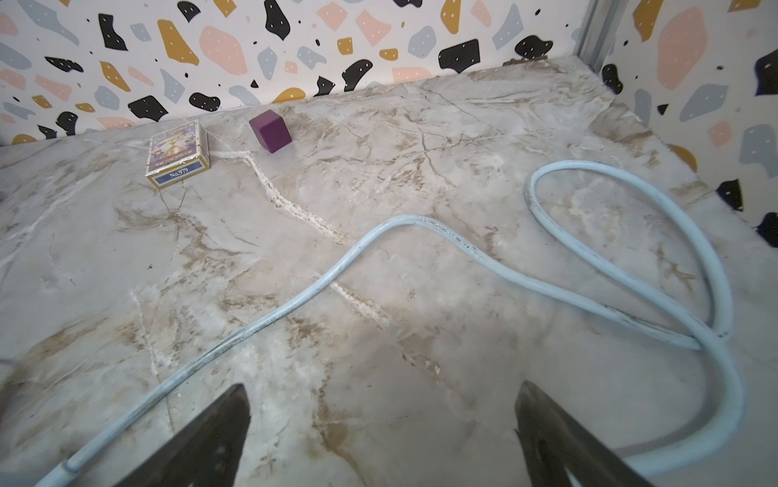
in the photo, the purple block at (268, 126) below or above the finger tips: Above.
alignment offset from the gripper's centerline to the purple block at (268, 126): Left: 5.0in, up: 2.4in.
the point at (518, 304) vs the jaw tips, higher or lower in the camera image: Higher.
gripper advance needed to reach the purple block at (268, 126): 10.0in.
